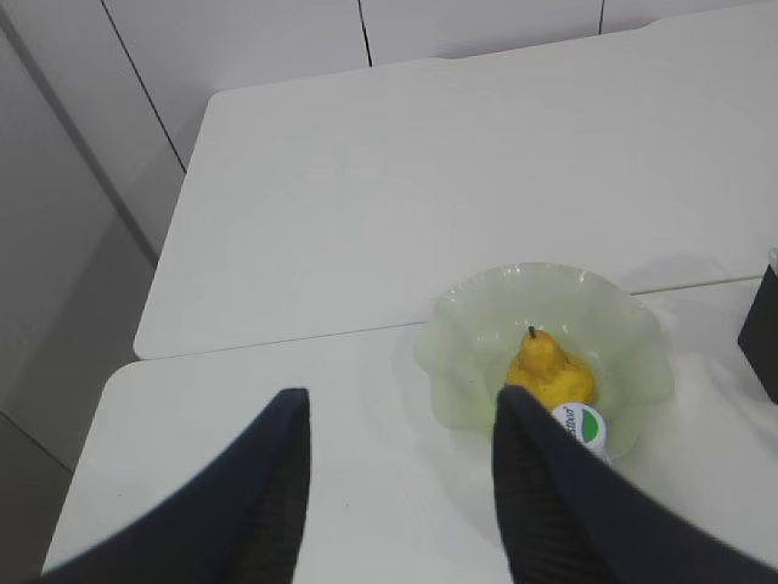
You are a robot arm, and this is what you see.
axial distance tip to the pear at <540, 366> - 33.3 centimeters
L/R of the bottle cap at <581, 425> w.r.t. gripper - right
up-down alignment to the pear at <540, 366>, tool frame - down: 17.7 centimeters
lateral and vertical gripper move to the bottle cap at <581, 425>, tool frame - right: 10.4 centimeters; down: 12.9 centimeters
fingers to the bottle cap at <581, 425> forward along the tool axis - 18.4 centimeters
